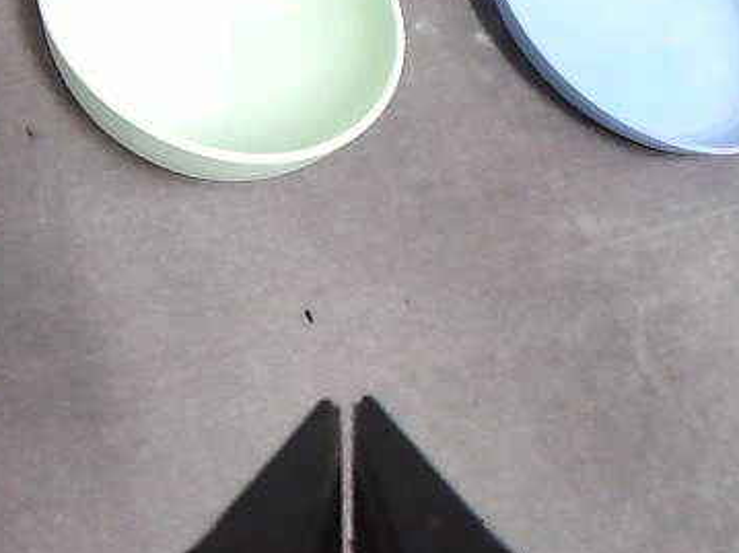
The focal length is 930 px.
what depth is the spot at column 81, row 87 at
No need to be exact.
Roughly 30 cm.
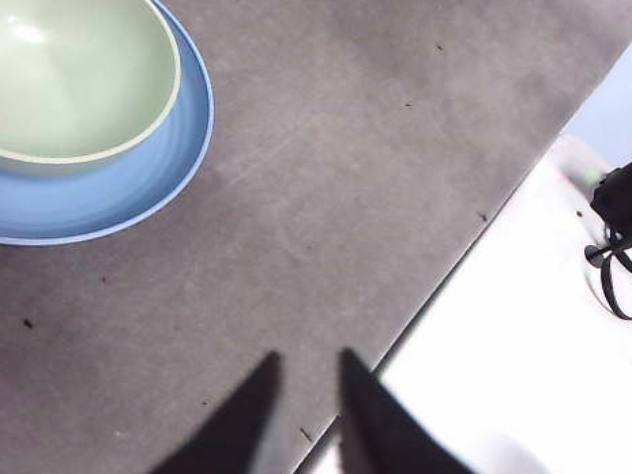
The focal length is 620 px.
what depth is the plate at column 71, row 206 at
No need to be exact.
Roughly 33 cm.
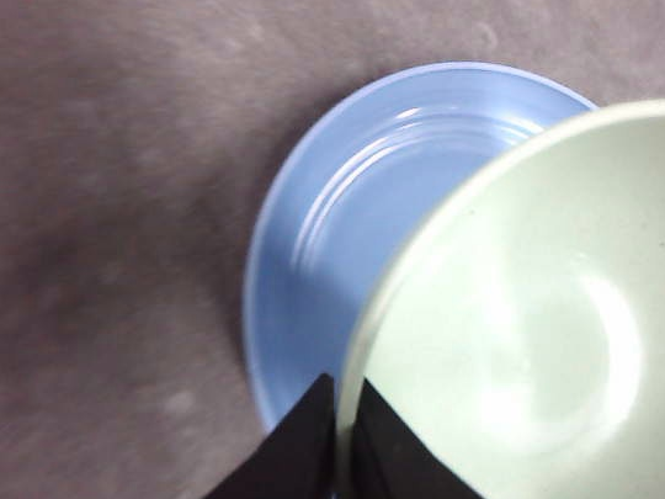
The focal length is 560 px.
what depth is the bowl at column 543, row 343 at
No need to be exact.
Roughly 16 cm.
